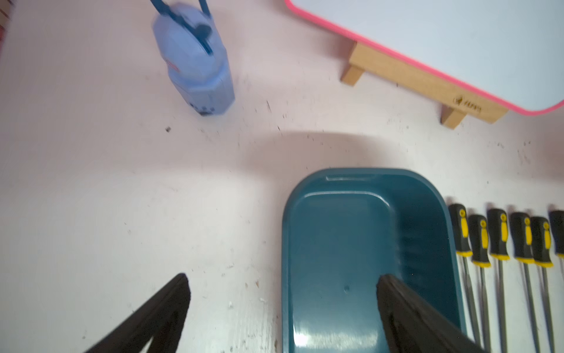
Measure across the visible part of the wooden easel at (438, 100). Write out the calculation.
Actual size ≈ 18.3 cm
Edge pixels: (348, 61), (491, 123)
Size in the image = √((491 − 348)² + (123 − 61)²) = 156 px
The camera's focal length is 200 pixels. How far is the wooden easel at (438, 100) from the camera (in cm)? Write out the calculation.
Depth = focal length × actual size / size in the image = 200 × 18.3 / 156 = 23.5 cm
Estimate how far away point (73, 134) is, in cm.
21.8
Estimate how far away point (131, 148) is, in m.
0.22
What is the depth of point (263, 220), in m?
0.23
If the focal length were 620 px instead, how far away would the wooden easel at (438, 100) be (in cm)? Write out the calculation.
Depth = focal length × actual size / size in the image = 620 × 18.3 / 156 = 72.7 cm
